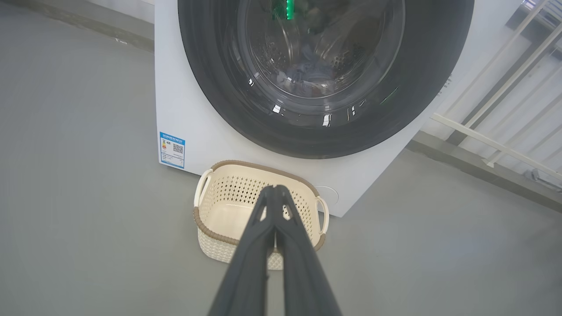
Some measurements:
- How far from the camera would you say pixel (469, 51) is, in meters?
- 0.371 m
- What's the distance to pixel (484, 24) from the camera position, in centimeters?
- 34.3 cm
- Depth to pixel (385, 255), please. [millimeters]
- 641 mm
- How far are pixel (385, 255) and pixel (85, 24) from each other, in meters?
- 1.607 m
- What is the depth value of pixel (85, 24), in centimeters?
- 98.2 cm
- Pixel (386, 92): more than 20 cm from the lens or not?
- Yes
